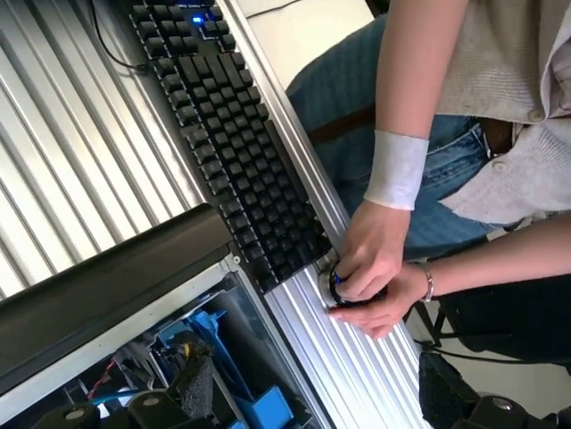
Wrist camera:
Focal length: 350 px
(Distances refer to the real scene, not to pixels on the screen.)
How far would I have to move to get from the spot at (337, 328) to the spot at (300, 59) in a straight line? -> Around 53.3 cm.
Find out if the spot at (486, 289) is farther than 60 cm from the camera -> Yes.
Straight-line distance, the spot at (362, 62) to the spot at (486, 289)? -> Around 104.1 cm.
